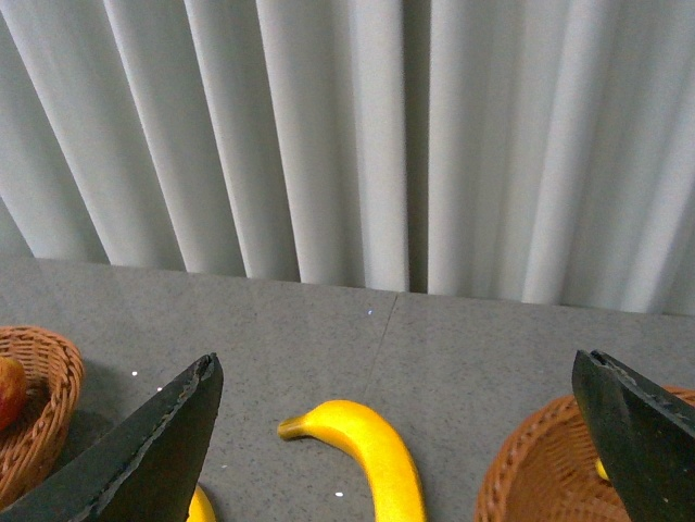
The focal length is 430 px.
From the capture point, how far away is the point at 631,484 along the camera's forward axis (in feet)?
0.27

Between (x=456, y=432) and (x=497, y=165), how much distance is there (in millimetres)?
293

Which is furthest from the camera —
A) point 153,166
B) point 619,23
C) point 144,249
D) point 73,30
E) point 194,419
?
point 144,249

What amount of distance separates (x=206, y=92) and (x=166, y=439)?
1.590ft

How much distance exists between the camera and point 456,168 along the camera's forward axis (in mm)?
473

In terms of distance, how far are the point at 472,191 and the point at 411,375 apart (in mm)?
222

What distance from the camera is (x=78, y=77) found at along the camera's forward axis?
1.782ft

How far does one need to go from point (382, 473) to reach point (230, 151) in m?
0.40

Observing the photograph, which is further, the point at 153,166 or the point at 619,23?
the point at 153,166

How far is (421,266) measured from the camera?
55.9 centimetres

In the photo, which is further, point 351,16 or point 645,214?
point 645,214

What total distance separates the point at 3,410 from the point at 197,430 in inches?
16.23

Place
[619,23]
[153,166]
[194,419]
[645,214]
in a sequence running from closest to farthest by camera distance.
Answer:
[194,419] < [619,23] < [645,214] < [153,166]

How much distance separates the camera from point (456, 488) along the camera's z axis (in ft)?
1.07

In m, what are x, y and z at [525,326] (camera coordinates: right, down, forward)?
(0.198, 0.068, 0.484)

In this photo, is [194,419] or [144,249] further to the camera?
[144,249]

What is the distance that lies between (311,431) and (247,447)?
0.06 m

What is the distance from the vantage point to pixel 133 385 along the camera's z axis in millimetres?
455

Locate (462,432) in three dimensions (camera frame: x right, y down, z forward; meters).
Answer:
(0.098, 0.142, 0.369)

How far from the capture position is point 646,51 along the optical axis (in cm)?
40.2

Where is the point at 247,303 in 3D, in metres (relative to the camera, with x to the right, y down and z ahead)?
(-0.133, 0.049, 0.568)

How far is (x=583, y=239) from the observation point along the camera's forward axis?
50.7 cm

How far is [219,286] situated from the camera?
612 mm
